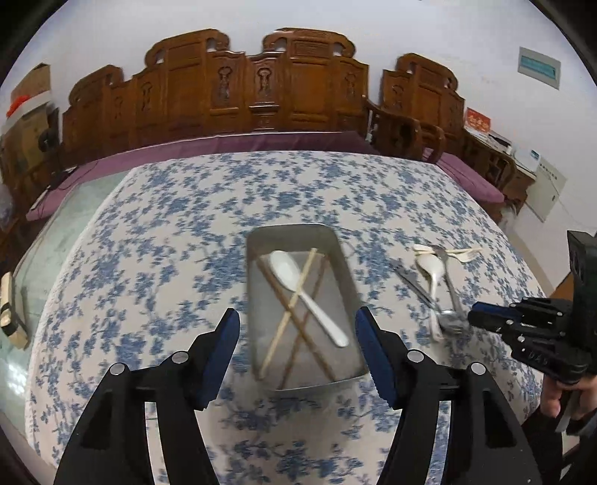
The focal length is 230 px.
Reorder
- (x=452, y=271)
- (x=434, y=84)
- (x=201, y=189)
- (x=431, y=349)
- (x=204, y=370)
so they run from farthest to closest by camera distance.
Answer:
(x=434, y=84) > (x=201, y=189) > (x=452, y=271) > (x=431, y=349) > (x=204, y=370)

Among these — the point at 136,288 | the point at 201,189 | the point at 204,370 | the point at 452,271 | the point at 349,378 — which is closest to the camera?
the point at 204,370

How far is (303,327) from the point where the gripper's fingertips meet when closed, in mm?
144

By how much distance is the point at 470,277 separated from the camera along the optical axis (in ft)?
1.11

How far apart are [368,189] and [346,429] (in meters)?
0.48

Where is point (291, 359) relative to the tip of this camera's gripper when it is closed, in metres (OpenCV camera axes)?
(-0.007, 0.082, 0.106)

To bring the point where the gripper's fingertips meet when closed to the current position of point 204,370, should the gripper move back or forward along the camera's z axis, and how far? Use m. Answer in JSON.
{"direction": "back", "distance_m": 0.059}

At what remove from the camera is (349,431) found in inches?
7.10

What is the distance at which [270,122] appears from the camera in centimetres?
110.7

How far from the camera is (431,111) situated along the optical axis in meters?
1.12

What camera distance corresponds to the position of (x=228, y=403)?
195mm

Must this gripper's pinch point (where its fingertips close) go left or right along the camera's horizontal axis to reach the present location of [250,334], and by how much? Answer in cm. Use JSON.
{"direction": "left", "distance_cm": 5.6}

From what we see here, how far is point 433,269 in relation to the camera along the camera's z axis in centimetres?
32.1

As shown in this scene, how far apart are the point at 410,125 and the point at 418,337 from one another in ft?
2.71

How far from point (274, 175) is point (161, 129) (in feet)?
3.37

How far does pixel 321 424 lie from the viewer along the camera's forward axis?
18.7 centimetres

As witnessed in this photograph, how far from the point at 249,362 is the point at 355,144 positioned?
111.5 centimetres

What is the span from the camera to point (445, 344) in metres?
0.25

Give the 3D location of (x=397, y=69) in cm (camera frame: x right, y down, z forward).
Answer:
(62.0, -114.9, 97.8)

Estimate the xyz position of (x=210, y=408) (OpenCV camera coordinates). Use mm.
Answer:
(-92, 162, 187)

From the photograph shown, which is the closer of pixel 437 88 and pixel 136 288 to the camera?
pixel 136 288

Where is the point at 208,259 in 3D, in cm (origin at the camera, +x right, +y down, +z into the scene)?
(-13.6, 0.8, 33.0)

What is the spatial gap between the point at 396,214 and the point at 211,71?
48.19 inches

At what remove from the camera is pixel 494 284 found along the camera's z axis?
327 millimetres

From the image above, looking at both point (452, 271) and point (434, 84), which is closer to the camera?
point (452, 271)

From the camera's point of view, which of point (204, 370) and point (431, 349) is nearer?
point (204, 370)

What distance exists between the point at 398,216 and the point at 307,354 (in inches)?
13.39
